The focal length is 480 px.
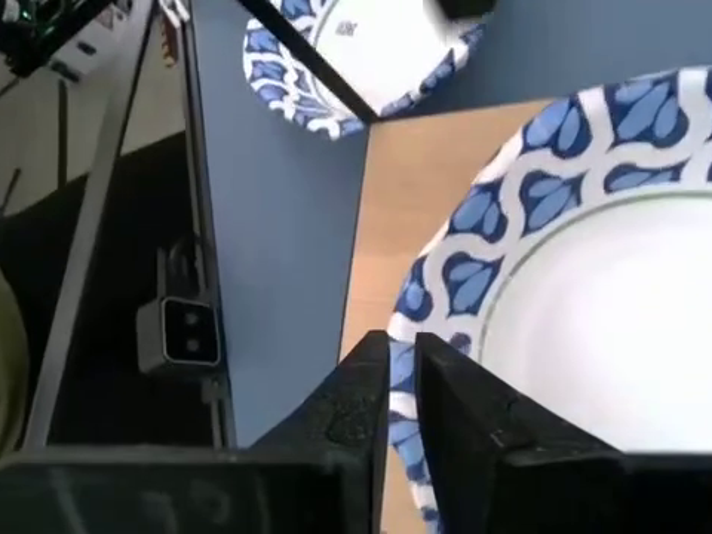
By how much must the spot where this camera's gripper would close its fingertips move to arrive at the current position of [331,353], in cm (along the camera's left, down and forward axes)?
(2.6, 3.3, 17.9)

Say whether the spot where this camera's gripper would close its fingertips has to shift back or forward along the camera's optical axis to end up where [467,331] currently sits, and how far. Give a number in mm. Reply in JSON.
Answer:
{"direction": "forward", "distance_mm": 70}

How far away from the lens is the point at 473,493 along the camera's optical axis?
0.224 feet

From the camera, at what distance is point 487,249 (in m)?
0.175

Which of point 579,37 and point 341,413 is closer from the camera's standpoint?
point 341,413

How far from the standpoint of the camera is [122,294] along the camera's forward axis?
0.421 m

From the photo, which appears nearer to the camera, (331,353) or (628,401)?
(628,401)

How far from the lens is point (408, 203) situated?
23.7 centimetres

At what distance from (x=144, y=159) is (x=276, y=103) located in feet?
0.670

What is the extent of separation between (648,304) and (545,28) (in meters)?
0.181

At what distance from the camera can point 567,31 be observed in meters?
0.264

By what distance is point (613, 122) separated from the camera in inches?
6.04

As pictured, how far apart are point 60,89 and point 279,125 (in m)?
2.667

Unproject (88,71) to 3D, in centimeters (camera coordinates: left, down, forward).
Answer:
(129.8, -94.5, 233.0)

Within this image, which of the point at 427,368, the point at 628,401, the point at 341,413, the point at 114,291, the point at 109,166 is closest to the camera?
the point at 341,413

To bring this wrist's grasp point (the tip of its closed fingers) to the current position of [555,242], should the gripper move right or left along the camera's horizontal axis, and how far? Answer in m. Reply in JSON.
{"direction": "right", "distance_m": 0.063}

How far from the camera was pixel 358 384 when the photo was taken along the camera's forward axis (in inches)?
3.03

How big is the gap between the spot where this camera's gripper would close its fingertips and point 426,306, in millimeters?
64

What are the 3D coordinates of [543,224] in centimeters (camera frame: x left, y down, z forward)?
(-6.8, -1.5, 17.5)

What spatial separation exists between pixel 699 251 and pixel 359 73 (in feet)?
0.785

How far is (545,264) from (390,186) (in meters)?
0.093

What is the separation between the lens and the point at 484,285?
7.05 inches

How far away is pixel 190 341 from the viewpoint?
0.305 m

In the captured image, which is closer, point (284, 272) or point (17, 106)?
point (284, 272)

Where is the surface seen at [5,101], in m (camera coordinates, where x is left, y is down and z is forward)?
(2.030, -0.957, 2.777)

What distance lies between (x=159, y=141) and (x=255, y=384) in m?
0.251

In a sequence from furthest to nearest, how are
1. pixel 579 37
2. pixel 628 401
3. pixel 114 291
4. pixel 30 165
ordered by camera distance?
pixel 30 165 > pixel 114 291 > pixel 579 37 > pixel 628 401
